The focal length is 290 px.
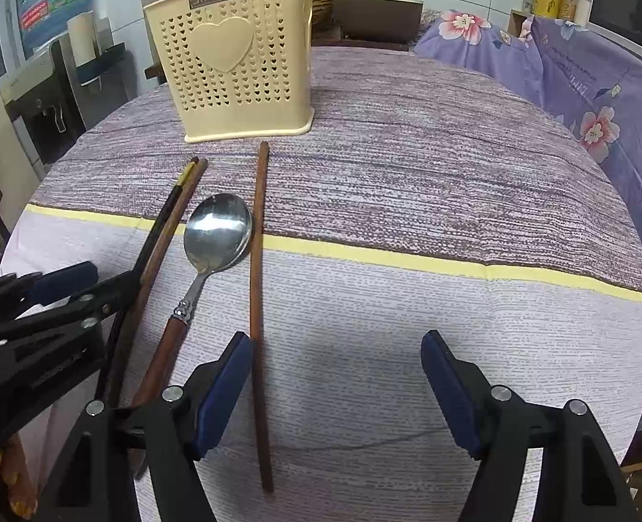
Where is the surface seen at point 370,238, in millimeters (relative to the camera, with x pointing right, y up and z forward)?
(30, 14, 174)

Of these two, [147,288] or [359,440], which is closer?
[359,440]

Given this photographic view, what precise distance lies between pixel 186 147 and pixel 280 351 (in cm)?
23.3

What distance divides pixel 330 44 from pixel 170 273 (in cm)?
71.9

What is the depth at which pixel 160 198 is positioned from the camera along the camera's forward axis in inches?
8.32

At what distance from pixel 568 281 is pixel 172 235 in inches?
10.67

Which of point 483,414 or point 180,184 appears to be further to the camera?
point 180,184

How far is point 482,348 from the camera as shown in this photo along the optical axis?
0.412ft

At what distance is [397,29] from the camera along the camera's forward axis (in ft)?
1.78

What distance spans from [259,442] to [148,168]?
262mm

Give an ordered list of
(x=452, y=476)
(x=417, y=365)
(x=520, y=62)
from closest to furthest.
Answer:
(x=452, y=476) < (x=417, y=365) < (x=520, y=62)

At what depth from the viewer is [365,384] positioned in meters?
0.12

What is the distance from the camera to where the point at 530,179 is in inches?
8.03

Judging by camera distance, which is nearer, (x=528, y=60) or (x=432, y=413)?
(x=432, y=413)

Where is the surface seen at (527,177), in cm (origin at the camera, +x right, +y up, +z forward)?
(18.5, 7.6, 20.6)

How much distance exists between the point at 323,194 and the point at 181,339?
131 millimetres

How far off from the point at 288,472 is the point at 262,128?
26.6cm

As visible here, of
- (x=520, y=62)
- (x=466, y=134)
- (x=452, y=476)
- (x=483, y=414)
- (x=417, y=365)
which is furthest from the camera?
(x=520, y=62)

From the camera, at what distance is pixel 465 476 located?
8.9 cm

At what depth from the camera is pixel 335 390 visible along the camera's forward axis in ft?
0.40

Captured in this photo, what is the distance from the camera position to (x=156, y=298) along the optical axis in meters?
0.15

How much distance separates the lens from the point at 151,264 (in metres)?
0.17

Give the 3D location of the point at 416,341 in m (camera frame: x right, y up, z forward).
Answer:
(0.046, -0.039, 0.132)
